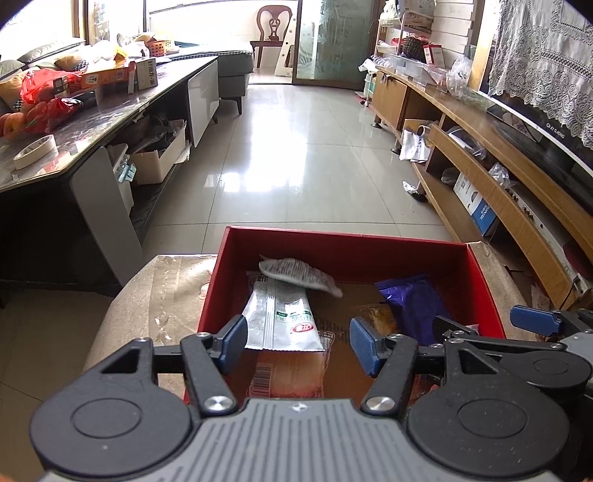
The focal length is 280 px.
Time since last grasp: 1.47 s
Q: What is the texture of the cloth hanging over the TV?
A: Lacy, with an openwork pattern
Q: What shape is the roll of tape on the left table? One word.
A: Ring
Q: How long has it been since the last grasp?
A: It has been 1.47 s since the last grasp.
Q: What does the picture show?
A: A gripper is positioned over an open red box of packets in a living room with a tiled floor, a table on the left and a wooden TV stand on the right.
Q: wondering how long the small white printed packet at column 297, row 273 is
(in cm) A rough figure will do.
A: 8 centimetres
